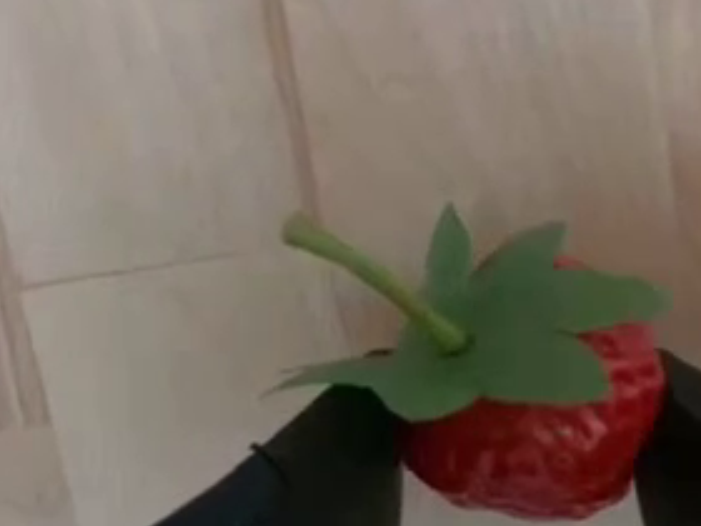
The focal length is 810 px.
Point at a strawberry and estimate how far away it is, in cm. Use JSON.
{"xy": [529, 412], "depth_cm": 8.4}
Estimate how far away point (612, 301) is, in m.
0.088
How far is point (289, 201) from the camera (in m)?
0.111
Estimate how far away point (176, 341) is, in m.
0.117
